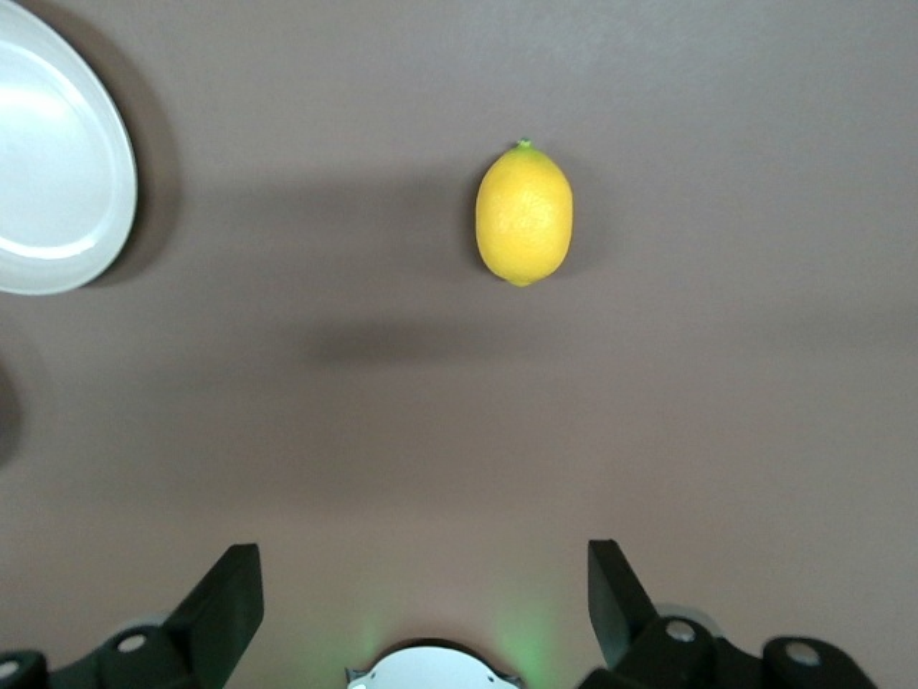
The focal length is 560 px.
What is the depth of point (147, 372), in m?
0.466
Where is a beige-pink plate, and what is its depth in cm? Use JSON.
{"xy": [58, 160], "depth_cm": 39.1}
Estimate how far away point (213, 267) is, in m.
0.425
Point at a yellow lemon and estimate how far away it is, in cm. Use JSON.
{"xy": [524, 216], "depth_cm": 33.8}
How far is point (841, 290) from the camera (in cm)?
40.6
